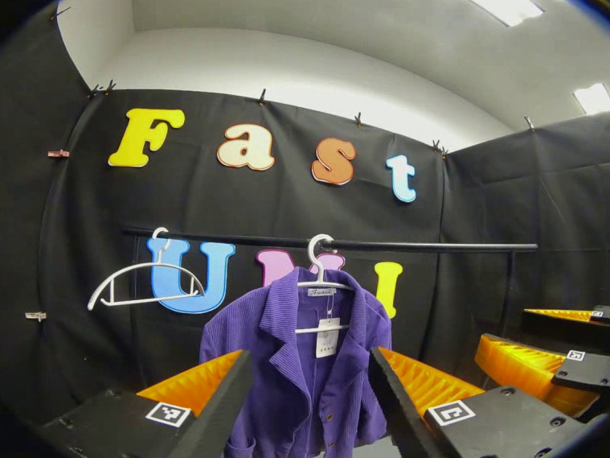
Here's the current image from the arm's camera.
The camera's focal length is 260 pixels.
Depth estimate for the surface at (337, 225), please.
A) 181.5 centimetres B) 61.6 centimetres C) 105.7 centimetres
C
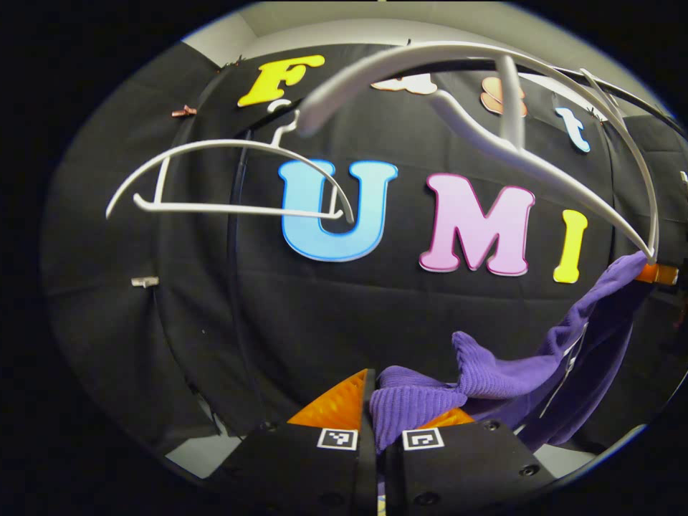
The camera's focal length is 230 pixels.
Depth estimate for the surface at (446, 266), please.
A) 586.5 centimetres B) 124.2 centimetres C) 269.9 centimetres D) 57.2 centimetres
D
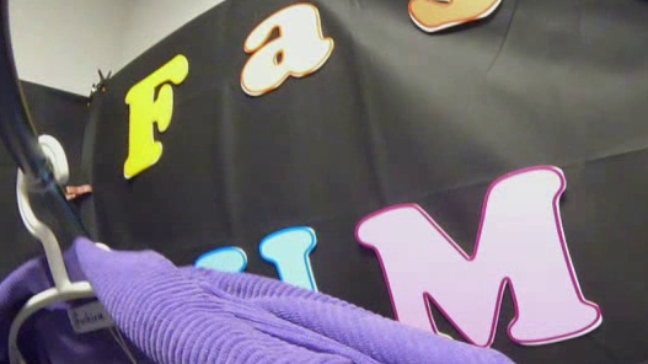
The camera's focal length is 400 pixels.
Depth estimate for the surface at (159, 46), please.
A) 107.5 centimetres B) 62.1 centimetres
A
